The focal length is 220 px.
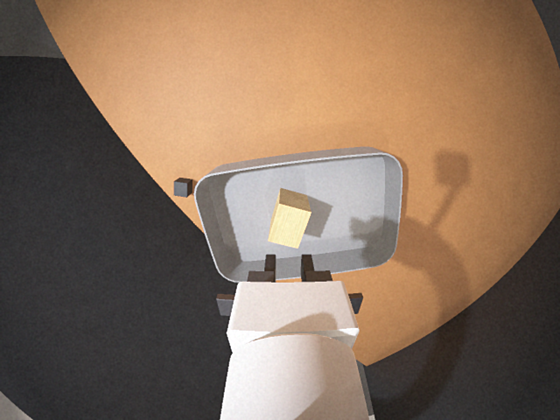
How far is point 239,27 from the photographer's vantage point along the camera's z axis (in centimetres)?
26.1

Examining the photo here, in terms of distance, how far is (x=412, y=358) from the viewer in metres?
0.521

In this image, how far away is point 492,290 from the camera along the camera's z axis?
1.517ft

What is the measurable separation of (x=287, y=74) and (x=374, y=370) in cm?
86.5

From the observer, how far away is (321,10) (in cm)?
24.6

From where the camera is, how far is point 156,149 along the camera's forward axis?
0.342m

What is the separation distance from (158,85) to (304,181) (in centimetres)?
29.9

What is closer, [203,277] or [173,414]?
[173,414]

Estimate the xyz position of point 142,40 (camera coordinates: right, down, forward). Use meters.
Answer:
(-0.243, -0.298, 0.259)

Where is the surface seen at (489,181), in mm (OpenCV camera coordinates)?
(470, -64, 341)

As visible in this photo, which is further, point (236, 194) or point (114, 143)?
point (114, 143)

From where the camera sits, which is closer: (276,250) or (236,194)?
(236,194)

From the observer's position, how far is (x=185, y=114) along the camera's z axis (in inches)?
12.55

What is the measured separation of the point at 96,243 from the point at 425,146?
0.817 m

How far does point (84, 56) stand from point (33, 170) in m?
0.384

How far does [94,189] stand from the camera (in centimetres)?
55.7

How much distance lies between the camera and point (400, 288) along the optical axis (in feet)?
1.493
